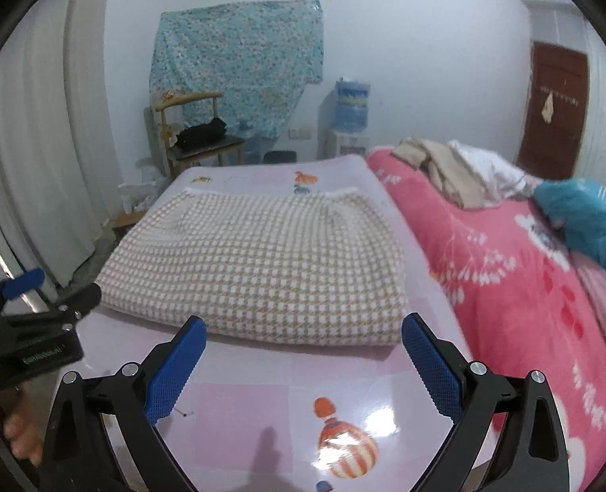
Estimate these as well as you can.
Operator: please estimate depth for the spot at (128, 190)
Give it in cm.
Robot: The spot at (128, 190) sits about 132 centimeters away.
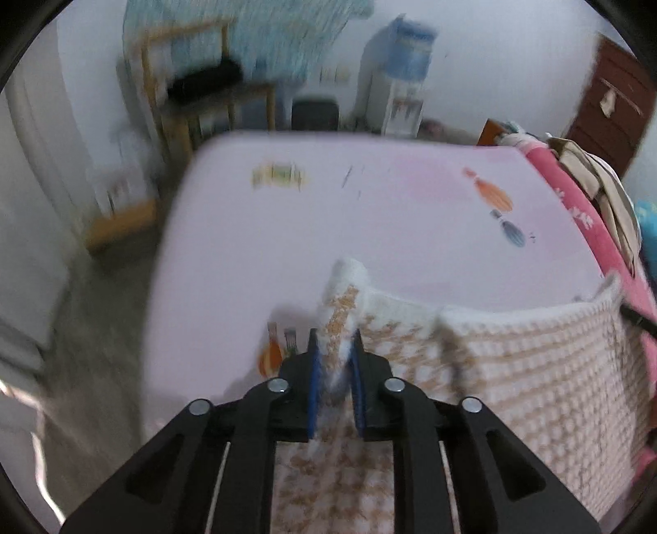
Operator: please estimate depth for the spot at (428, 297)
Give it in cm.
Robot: The spot at (428, 297) sits about 20 centimeters away.
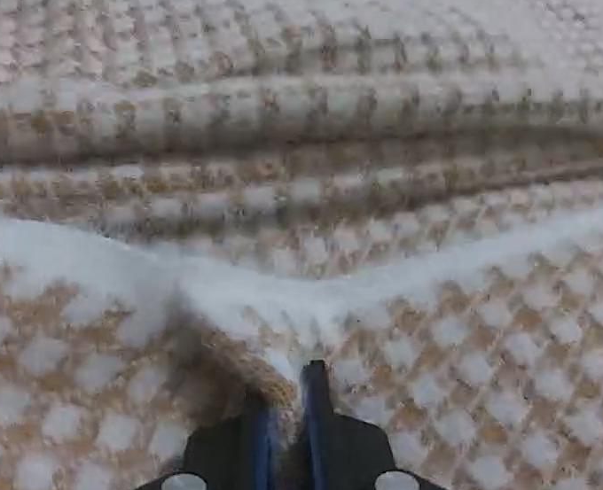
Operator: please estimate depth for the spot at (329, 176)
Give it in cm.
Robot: The spot at (329, 176) sits about 17 centimeters away.
